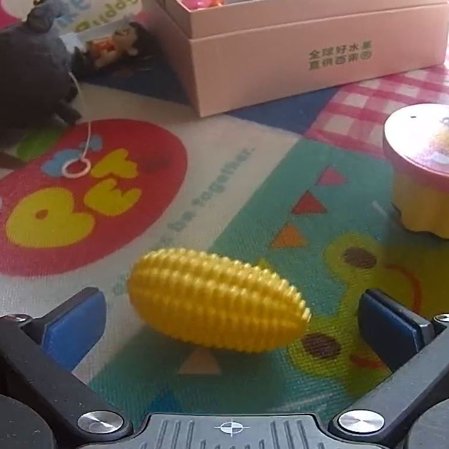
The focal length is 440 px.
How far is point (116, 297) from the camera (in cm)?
17.3
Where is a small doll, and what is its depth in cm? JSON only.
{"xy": [114, 47], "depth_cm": 33.7}
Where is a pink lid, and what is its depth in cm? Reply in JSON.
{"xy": [442, 175], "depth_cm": 14.8}
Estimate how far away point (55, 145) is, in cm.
26.6
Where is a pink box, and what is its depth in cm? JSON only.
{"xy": [306, 44], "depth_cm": 26.0}
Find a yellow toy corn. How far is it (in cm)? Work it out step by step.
Location: (217, 306)
Opposite edges: (127, 279), (307, 326)
Apparent size = √((307 − 127)² + (326 − 279)²) = 186 px
Real size ≈ 5.8 cm
Distance = focal length × real size / apparent size = 440 × 5.8 / 186 = 13.7 cm
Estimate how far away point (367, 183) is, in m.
0.21
